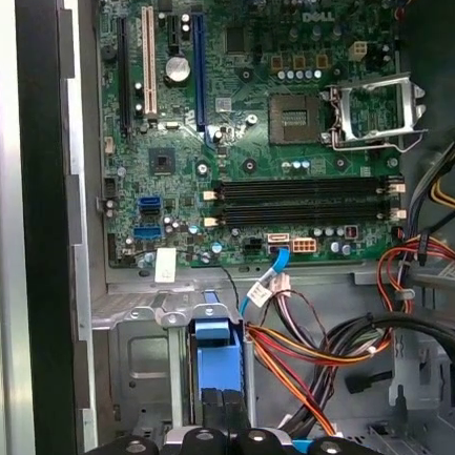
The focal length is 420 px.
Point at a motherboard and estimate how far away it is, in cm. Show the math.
Pixel: (230, 168)
Edges: (102, 129), (401, 124)
Apparent size = √((401 − 102)² + (129 − 124)²) = 299 px
Actual size ≈ 24.7 cm
Distance from the camera = focal length × actual size / apparent size = 420 × 24.7 / 299 = 34.7 cm
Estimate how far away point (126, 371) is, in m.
0.36
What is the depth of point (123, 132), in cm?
34.3
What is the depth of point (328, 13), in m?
0.34
